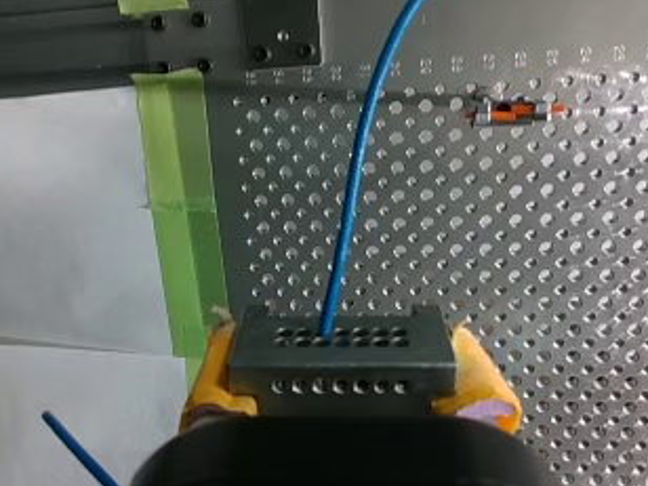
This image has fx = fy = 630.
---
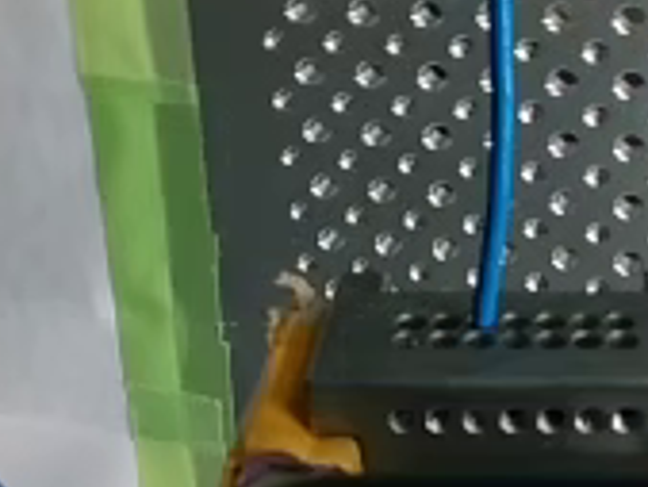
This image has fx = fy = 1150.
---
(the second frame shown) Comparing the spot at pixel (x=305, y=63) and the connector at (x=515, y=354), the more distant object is the spot at pixel (x=305, y=63).
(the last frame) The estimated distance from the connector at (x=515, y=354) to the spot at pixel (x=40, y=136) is 0.324 m.
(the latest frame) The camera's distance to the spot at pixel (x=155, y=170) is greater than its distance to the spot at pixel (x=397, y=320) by 0.277 m.
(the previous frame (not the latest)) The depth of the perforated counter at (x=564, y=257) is 0.437 m.
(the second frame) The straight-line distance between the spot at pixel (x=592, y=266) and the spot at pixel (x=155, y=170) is 0.150 m.
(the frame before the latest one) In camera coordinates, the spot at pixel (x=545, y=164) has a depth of 0.427 m.
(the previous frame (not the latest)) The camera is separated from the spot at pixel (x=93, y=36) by 0.460 m.
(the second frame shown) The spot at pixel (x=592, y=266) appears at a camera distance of 0.361 m.
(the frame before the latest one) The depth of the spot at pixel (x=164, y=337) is 0.501 m.
